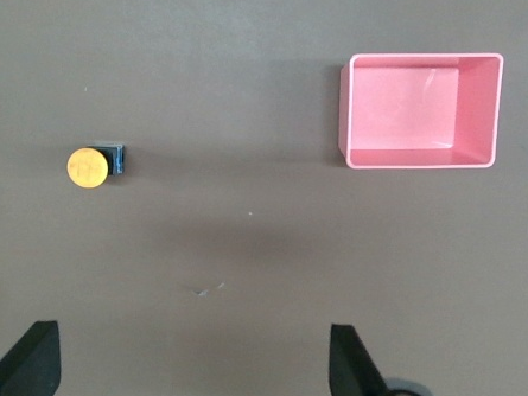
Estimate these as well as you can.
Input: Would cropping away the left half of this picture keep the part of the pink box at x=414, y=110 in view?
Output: yes
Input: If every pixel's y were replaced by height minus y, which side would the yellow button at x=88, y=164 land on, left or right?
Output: left
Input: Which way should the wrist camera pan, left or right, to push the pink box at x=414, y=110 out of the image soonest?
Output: left
